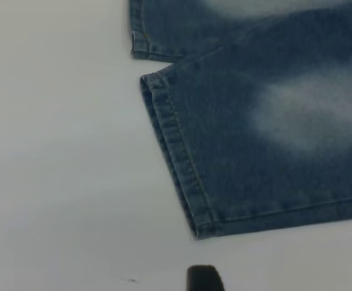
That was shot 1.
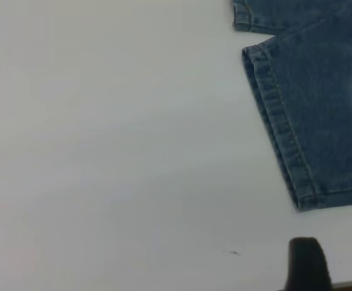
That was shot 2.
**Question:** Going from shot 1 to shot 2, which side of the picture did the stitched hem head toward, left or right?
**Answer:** right

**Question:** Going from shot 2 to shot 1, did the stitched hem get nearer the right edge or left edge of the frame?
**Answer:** left edge

